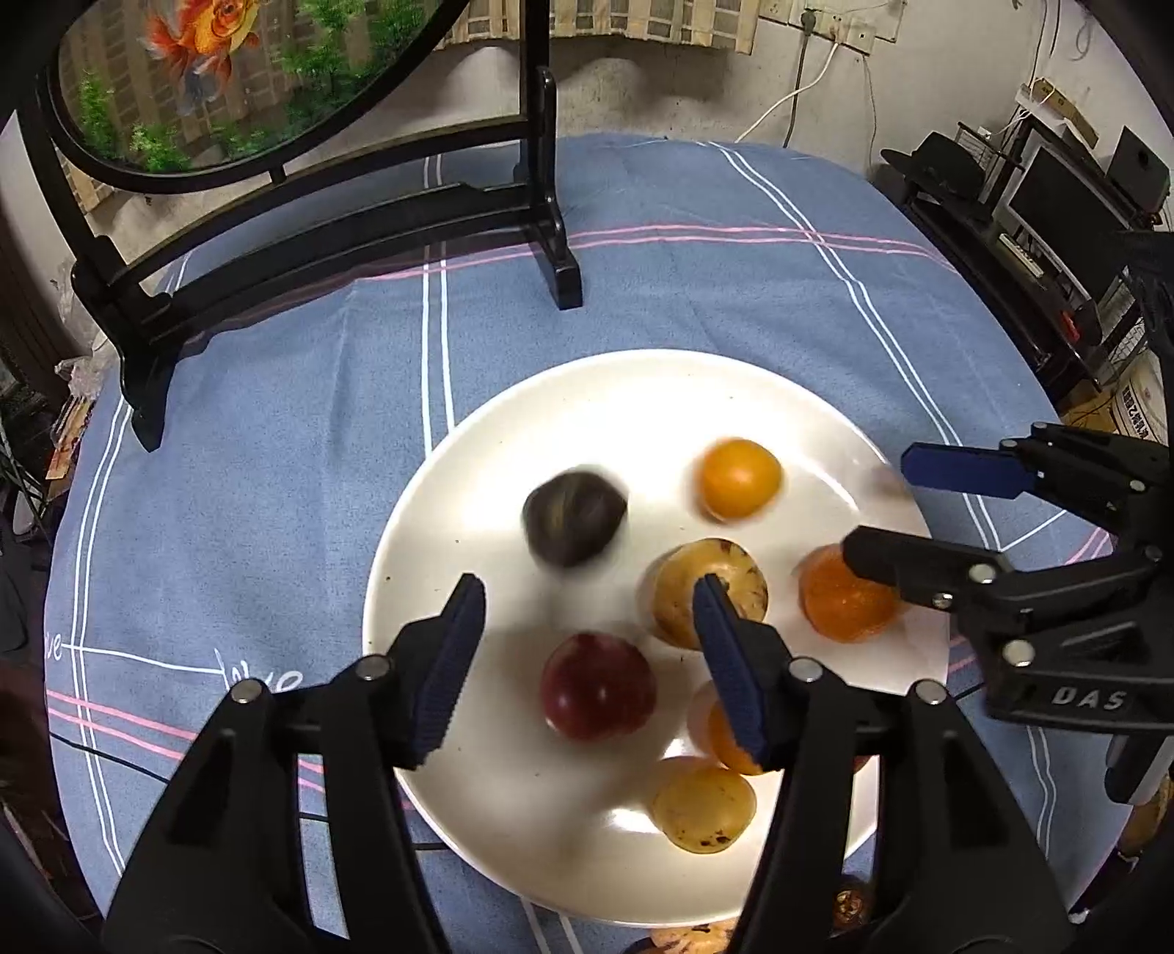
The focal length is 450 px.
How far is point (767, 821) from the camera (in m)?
0.14
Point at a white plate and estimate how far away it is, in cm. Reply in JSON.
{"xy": [624, 389], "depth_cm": 21.4}
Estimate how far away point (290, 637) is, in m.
0.17
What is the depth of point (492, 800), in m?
0.14
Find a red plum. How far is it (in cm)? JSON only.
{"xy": [596, 687], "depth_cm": 13.2}
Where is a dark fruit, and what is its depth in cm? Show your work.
Pixel: (574, 517)
Opposite edges: (535, 557), (607, 479)
Span in pixels = √((607 − 535)² + (557 − 479)²) = 106 px
Actual span ≈ 4.1 cm
Depth = focal length × actual span / span in pixels = 450 × 4.1 / 106 = 17.4 cm
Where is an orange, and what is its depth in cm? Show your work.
Pixel: (739, 479)
Opposite edges: (701, 511), (768, 450)
Span in pixels = √((768 − 701)² + (511 − 450)²) = 91 px
Actual span ≈ 4.0 cm
Depth = focal length × actual span / span in pixels = 450 × 4.0 / 91 = 19.8 cm
